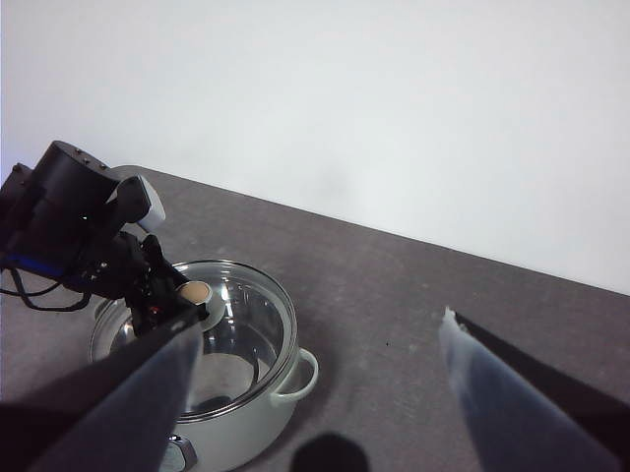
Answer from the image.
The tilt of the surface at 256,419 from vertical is 4 deg.
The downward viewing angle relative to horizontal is 38 deg.
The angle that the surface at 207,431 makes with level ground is 85 deg.
